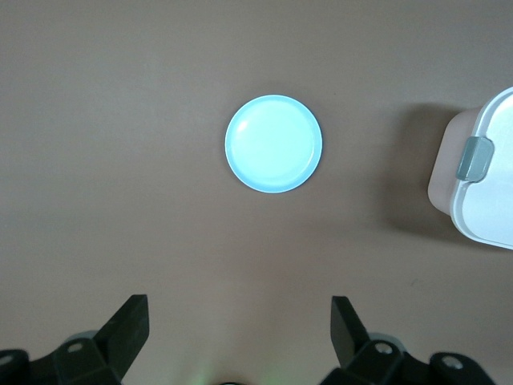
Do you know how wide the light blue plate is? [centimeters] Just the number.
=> 18.5
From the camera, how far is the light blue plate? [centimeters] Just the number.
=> 60.6
